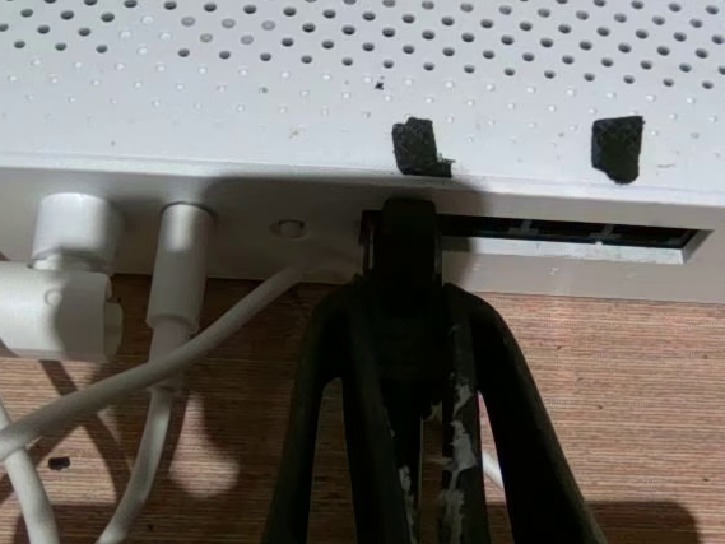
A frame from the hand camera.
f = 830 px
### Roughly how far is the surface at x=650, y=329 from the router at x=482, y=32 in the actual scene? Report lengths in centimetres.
About 6.3 centimetres.

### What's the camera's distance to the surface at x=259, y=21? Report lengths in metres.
The surface at x=259, y=21 sits about 0.132 metres away.

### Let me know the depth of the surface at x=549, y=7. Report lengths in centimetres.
Close to 13.9 centimetres.

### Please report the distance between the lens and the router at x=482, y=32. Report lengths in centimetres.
I'd estimate 13.5 centimetres.

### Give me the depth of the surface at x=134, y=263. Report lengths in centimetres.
I'd say 14.6 centimetres.

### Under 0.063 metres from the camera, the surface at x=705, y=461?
no

